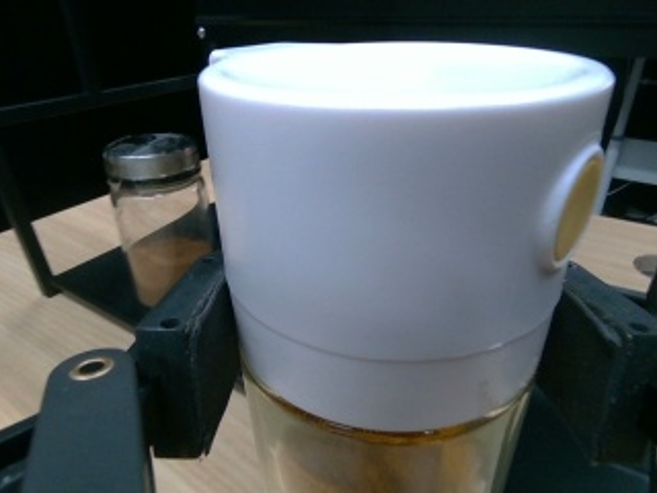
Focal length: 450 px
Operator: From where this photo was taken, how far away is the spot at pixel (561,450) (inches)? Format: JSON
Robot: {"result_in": 7.4}
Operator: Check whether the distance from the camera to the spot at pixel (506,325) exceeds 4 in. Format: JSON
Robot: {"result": false}
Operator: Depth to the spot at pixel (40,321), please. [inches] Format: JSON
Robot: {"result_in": 12.0}
